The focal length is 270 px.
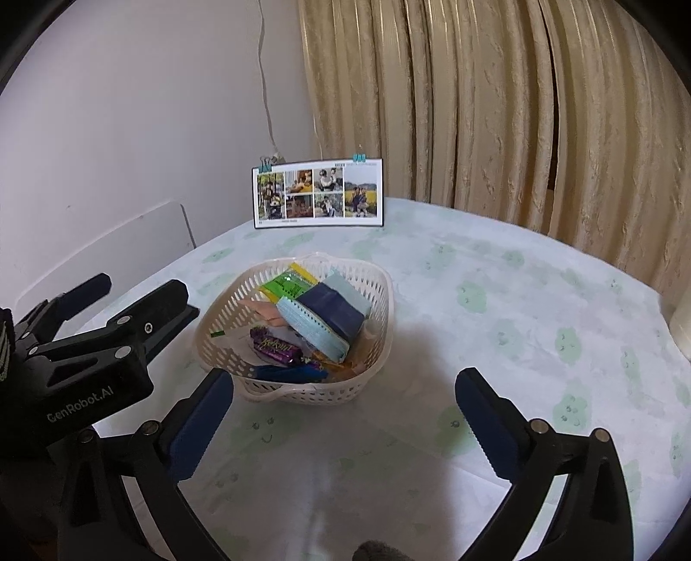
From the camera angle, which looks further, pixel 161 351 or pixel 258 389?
pixel 161 351

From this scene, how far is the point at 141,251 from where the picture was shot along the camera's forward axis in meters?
0.745

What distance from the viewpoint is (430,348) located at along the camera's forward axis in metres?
0.267

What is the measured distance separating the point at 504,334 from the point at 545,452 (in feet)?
0.853

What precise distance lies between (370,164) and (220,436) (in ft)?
1.704

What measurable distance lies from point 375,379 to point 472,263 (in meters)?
0.277

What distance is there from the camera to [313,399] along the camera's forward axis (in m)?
0.185

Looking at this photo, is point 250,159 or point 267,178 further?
point 250,159

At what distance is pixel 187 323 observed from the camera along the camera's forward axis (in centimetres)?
32.3

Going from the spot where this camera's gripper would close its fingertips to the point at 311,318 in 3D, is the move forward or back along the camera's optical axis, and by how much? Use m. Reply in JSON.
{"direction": "forward", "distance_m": 0.050}

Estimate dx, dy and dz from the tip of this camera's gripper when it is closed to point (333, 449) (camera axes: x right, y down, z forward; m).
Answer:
(-0.009, 0.090, 0.059)

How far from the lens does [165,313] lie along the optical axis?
0.115 metres

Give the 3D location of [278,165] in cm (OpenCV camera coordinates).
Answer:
(-14.3, -28.0, 52.5)

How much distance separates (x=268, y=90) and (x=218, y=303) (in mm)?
1129

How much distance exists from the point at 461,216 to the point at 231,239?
49.8cm

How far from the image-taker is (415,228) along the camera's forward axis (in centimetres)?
52.0

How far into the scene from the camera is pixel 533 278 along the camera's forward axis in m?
0.353

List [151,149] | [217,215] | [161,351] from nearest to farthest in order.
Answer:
[161,351] < [151,149] < [217,215]

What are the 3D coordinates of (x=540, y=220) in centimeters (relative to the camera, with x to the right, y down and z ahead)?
(67.8, -25.1, 70.4)

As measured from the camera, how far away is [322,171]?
0.515 m

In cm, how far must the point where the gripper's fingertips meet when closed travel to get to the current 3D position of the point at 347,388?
4.5

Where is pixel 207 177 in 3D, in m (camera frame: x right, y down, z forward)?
(-0.533, -0.453, 0.866)

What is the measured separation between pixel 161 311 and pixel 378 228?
1.533ft

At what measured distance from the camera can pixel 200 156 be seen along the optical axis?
805 mm

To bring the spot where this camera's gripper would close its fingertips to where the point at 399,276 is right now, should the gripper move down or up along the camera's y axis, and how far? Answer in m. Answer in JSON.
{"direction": "up", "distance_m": 0.061}

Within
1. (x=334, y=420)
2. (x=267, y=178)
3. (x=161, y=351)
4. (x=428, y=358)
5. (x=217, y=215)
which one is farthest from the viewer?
(x=217, y=215)
